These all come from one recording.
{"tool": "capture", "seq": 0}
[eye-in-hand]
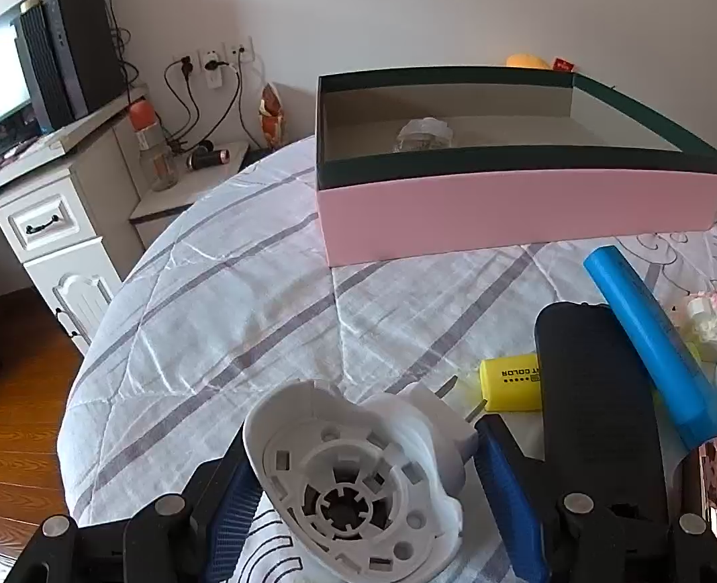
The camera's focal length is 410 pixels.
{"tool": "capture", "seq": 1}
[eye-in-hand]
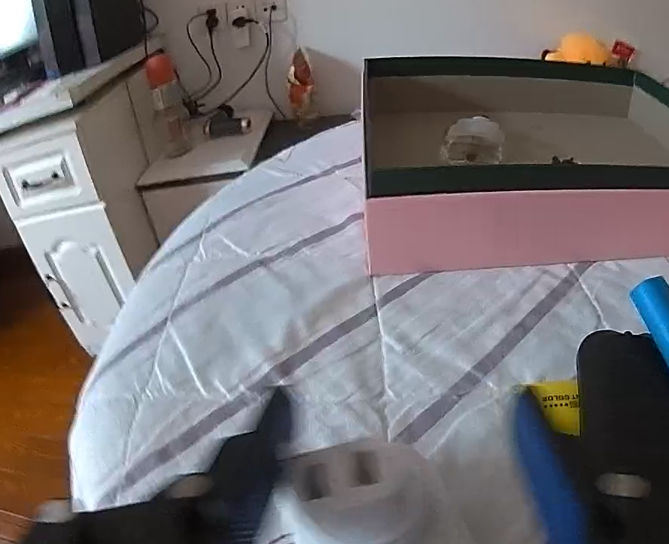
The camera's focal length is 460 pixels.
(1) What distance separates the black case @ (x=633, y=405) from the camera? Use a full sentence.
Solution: The camera sees the black case @ (x=633, y=405) at a depth of 0.133 metres.
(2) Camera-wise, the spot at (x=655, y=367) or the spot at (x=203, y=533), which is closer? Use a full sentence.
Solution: Of the spot at (x=655, y=367) and the spot at (x=203, y=533), nearest the camera position is the spot at (x=203, y=533).
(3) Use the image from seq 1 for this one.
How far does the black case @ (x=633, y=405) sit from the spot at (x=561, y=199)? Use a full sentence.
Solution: Between the spot at (x=561, y=199) and the black case @ (x=633, y=405), the distance is 0.113 metres.
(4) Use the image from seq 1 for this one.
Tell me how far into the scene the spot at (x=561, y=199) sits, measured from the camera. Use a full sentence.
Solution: Seen from the camera, the spot at (x=561, y=199) lies at a depth of 0.207 metres.
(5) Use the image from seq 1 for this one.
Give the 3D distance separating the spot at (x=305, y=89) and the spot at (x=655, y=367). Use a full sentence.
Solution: The distance from the spot at (x=305, y=89) to the spot at (x=655, y=367) is 1.188 metres.
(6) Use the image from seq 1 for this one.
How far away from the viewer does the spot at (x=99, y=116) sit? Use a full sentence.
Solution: The range from the camera to the spot at (x=99, y=116) is 0.869 metres.
